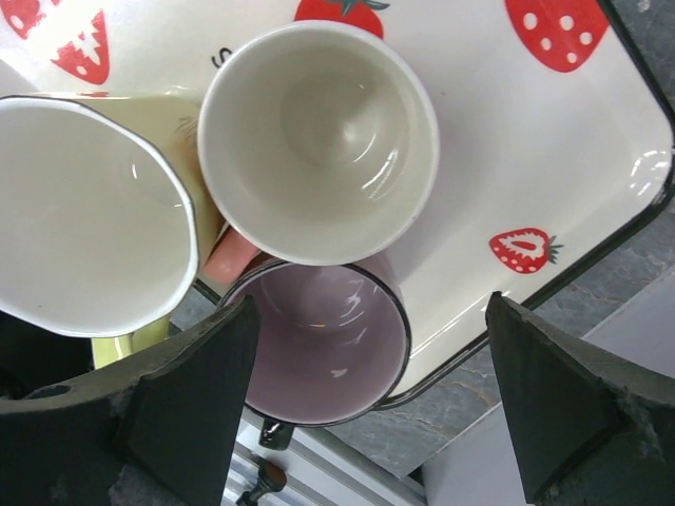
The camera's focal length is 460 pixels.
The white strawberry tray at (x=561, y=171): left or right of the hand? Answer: right
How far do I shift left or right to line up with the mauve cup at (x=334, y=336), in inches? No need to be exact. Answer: left by 1 inch
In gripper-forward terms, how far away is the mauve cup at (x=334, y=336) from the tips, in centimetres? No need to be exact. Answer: about 6 centimetres
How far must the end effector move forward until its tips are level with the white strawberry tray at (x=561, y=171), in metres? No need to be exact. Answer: about 0.13 metres
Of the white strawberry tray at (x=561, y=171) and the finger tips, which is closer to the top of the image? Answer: the white strawberry tray at (x=561, y=171)
